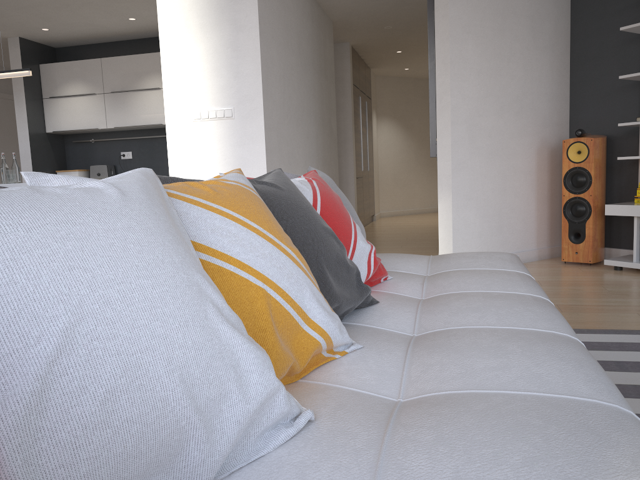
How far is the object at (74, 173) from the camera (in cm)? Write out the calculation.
Endpoints: (56, 173), (89, 173)
Real size ≈ 41.2 cm
Apparent size = 89 - 56 = 33 px
Focal length ≈ 550 px
Depth = focal length · real size / apparent size = 550 · 41.2 / 33 = 686.7 cm
